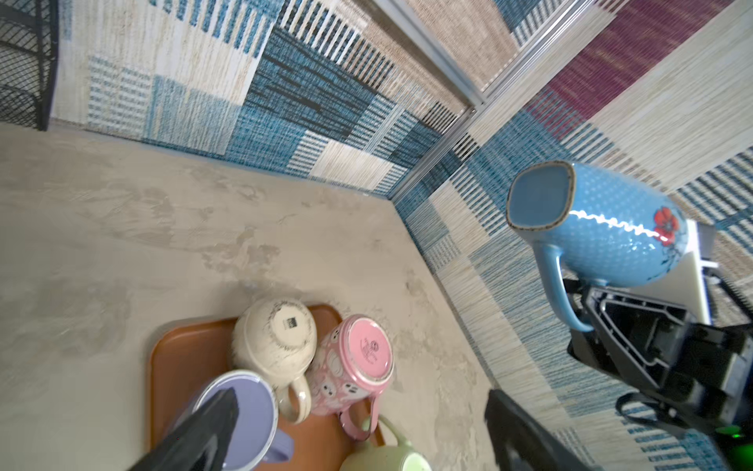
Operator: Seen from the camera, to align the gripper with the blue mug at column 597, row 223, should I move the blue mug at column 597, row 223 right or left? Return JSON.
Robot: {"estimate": "left"}
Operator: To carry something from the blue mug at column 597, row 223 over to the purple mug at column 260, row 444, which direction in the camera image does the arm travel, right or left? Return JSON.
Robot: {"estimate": "left"}
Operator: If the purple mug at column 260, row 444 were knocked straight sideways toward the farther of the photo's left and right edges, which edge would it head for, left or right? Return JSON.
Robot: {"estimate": "right"}
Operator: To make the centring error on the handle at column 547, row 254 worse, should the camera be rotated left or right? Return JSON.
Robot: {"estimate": "left"}
